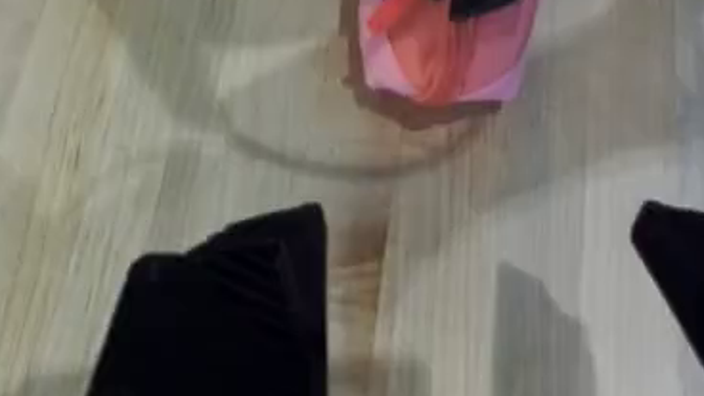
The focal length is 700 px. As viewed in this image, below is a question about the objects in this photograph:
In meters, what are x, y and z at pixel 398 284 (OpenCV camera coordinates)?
(0.021, 0.038, 0.315)

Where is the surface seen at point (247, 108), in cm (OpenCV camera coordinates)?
(-5.0, -4.3, 33.0)

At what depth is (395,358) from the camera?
0.306 m

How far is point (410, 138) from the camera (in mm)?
336

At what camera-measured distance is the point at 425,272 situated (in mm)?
318

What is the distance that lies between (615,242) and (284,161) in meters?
0.160

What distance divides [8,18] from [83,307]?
147mm

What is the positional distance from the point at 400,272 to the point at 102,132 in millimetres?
152

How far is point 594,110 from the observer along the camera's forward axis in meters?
0.352

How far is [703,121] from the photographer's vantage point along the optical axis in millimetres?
357

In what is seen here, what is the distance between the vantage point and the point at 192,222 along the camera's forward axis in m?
0.311

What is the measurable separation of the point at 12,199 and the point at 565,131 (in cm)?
26.2

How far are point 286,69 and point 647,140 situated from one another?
0.182 meters

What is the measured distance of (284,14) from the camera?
347 millimetres

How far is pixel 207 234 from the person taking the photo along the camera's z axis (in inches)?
12.22

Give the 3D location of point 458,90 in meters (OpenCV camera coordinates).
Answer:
(0.045, -0.046, 0.298)

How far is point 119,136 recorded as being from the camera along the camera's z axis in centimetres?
31.9

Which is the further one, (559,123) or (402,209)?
(559,123)

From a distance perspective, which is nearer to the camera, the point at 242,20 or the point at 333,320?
the point at 333,320

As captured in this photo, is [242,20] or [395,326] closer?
[395,326]

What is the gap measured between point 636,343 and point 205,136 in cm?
21.7
